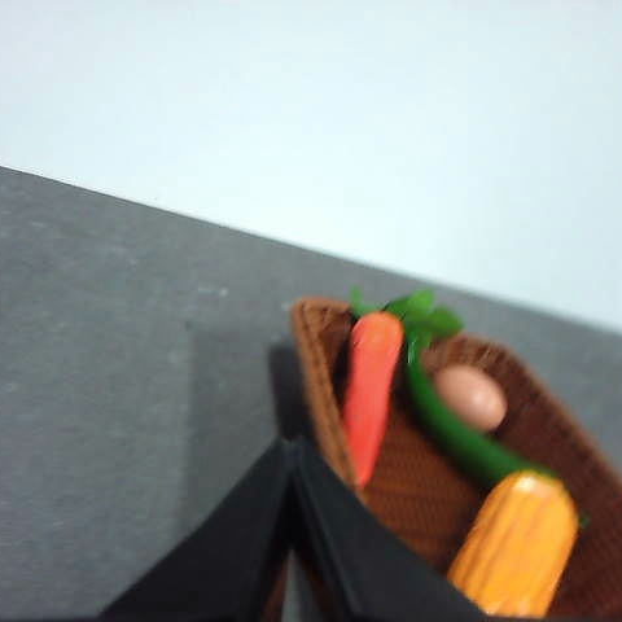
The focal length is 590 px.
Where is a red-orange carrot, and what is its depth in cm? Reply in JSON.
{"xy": [369, 389], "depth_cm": 38.9}
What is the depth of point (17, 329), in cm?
41.4
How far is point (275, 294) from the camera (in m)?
0.614
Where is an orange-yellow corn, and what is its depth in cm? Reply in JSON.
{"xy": [513, 543], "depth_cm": 28.6}
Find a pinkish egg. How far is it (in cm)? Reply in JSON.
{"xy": [471, 394], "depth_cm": 43.9}
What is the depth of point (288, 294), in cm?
62.6
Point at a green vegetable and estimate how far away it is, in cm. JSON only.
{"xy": [458, 434], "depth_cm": 40.5}
